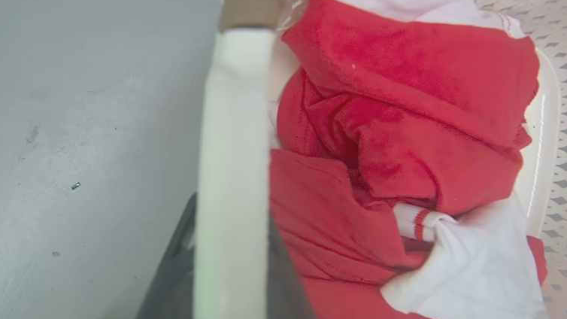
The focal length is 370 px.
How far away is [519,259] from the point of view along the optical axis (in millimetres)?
240

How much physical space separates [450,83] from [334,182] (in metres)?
0.091

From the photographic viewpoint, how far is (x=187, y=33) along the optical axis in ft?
1.368

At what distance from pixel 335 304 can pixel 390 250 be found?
42 millimetres

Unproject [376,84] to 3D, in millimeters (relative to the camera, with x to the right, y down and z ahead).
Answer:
(52, -42, 219)

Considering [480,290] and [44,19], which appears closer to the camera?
[480,290]

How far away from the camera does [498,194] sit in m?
0.240

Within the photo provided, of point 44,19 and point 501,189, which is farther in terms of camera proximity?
point 44,19

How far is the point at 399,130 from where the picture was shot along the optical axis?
0.703 ft

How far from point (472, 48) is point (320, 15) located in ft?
0.303

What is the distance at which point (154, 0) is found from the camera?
403mm

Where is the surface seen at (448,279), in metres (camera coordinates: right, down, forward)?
(0.091, 0.067, 0.211)

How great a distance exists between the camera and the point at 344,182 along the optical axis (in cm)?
20.8

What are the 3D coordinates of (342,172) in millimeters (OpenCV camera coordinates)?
(32, 8, 212)

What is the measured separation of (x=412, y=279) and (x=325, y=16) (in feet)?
0.506

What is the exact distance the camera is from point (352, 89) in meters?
0.226

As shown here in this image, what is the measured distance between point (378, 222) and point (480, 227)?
2.62 inches

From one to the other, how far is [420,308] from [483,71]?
14.3cm

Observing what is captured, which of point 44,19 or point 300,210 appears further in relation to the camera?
point 44,19

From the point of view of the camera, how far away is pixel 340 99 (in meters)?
0.234

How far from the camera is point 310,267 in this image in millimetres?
209
